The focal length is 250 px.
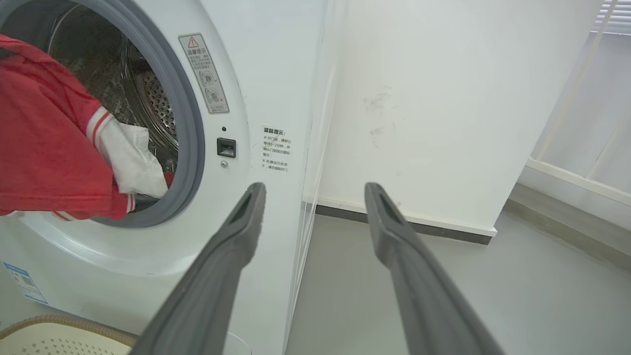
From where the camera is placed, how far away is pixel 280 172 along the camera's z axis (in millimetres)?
286

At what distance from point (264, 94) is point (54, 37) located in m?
0.39

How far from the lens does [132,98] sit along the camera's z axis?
0.69 meters

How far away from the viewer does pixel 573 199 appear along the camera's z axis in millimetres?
1242

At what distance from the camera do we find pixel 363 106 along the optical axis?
81.6 cm

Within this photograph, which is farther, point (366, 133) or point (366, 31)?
point (366, 133)

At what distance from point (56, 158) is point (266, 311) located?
343 mm

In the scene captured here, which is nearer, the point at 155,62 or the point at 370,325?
the point at 155,62

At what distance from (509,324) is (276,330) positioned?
664 millimetres

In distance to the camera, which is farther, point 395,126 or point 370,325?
point 395,126

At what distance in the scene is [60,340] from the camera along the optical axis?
0.42 meters

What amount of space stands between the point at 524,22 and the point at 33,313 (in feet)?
4.64

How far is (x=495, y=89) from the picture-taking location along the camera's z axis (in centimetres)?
73.5

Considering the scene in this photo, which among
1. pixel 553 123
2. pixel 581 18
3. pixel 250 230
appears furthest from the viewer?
pixel 553 123

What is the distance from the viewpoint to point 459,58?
0.72 meters

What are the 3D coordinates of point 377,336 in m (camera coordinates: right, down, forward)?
(0.151, 0.389, 0.618)

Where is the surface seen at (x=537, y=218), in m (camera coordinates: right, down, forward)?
(1.037, 0.193, 1.169)

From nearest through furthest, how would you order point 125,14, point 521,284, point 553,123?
1. point 125,14
2. point 521,284
3. point 553,123

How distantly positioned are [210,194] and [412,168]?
725 millimetres

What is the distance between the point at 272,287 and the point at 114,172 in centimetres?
26.3

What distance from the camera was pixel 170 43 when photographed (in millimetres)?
259

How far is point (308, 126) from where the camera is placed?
259 mm

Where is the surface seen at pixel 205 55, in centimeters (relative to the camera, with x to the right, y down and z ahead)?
(-11.4, -12.7, 25.8)
